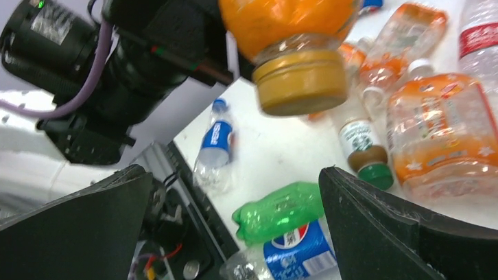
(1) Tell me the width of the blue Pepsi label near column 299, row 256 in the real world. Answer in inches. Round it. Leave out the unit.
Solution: 3
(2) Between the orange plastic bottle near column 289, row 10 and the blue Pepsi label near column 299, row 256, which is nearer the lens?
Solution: orange plastic bottle
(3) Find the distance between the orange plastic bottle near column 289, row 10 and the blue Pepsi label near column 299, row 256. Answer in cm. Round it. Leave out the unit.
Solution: 29
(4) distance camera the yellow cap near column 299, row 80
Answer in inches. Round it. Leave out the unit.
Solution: 5
